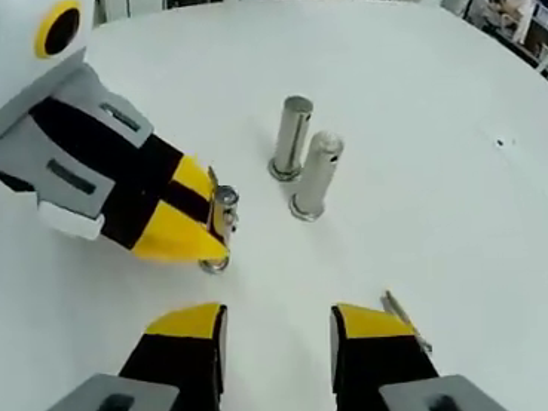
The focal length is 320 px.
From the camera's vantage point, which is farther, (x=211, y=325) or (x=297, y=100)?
(x=297, y=100)

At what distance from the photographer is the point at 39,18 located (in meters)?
0.070

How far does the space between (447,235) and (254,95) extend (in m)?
0.225

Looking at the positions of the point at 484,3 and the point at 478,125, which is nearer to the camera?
the point at 478,125

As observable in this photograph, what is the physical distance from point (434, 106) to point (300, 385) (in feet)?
1.143

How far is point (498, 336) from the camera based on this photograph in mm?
178

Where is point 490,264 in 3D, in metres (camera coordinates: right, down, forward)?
(0.181, 0.055, 0.215)

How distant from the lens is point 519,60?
2.041 feet

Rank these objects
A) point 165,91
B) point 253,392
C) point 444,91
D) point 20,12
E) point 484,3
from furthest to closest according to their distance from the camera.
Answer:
point 484,3, point 444,91, point 165,91, point 253,392, point 20,12

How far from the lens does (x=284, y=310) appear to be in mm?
182

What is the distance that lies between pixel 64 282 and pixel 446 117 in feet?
1.361

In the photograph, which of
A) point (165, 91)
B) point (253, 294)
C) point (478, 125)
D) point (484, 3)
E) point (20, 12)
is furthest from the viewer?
point (484, 3)

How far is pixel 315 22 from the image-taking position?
0.456 m

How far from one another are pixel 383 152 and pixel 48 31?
0.895 feet

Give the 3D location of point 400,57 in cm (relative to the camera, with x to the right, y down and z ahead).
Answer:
(20.1, -22.5, 42.2)

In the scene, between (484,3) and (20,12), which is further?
(484,3)

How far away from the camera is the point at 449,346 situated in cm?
17.3

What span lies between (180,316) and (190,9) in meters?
0.509

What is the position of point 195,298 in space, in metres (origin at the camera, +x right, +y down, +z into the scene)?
(-0.046, 0.057, 0.178)

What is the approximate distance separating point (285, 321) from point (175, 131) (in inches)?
7.13

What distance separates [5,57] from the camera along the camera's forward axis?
2.68 inches

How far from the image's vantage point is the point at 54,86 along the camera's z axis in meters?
0.119

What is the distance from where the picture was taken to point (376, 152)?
0.277 m
